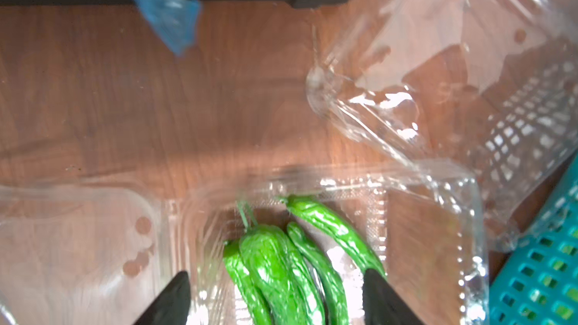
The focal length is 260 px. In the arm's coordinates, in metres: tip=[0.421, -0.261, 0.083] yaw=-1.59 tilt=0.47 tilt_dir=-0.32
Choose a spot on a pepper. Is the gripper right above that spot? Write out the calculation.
Pepper: at (303, 206)
Where the gripper would land: (268, 222)
Gap right in the image ≈ 0.021 m
Gap up in the image ≈ 0.006 m
Image right, in the arm's axes = (cos(yaw), sin(yaw)) = (cos(-1.59), sin(-1.59)) = (-0.019, -1.000)
Image up, in the arm's axes = (-sin(yaw), cos(yaw)) = (1.000, -0.019)
Move = gap right · image right + gap up · image up = 0.021 · (-0.019, -1.000) + 0.006 · (1.000, -0.019) = (0.006, -0.021) m
Target = tip + move = (0.421, -0.261) + (0.006, -0.021) = (0.427, -0.282) m
Length of the move = √(0.006² + (-0.021)²) = 0.022 m
Lined up (within 0.02 m)? 0.022 ≥ 0.02, so no
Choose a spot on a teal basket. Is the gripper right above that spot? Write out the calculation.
Teal basket: at (573, 301)
Where the gripper would land: (268, 222)
Gap right in the image ≈ 0.163 m
Gap up in the image ≈ -0.041 m
Image right, in the arm's axes = (cos(yaw), sin(yaw)) = (cos(-1.59), sin(-1.59)) = (-0.019, -1.000)
Image up, in the arm's axes = (-sin(yaw), cos(yaw)) = (1.000, -0.019)
Move = gap right · image right + gap up · image up = 0.163 · (-0.019, -1.000) + (-0.041) · (1.000, -0.019) = (-0.044, -0.162) m
Target = tip + move = (0.421, -0.261) + (-0.044, -0.162) = (0.377, -0.423) m
Length of the move = √((-0.044)² + (-0.162)²) = 0.168 m
Lined up (within 0.02 m)? 0.168 ≥ 0.02, so no
